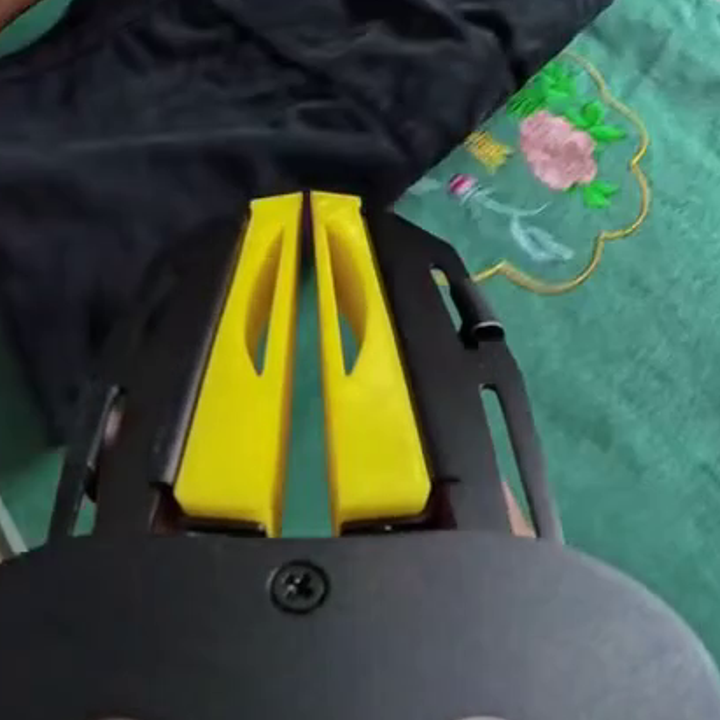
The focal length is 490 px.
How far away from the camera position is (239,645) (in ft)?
0.161

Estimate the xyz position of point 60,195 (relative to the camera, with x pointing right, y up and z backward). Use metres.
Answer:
(-0.168, 0.083, -0.231)

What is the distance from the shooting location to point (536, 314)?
0.255 metres

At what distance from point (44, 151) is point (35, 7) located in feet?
0.728

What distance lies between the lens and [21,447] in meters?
0.231

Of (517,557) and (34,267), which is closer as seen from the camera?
(517,557)

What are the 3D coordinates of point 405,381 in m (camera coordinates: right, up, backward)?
(0.007, -0.003, -0.081)

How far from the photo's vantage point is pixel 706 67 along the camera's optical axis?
29.2 cm

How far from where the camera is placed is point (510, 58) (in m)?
0.269

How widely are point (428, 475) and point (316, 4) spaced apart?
0.334 meters

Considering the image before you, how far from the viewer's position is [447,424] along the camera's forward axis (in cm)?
7.4

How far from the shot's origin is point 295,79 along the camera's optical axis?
0.269 m

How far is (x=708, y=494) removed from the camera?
228 mm

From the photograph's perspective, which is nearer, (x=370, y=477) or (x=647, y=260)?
(x=370, y=477)

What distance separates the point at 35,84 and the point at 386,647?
373 millimetres

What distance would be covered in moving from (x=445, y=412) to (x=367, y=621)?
0.110 feet

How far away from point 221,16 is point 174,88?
0.072 m

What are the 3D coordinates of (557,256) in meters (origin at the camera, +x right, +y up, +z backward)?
(0.112, 0.053, -0.263)

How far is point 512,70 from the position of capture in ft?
0.894

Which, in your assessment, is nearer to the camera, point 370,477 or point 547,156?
point 370,477

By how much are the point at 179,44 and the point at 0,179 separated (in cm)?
15.4
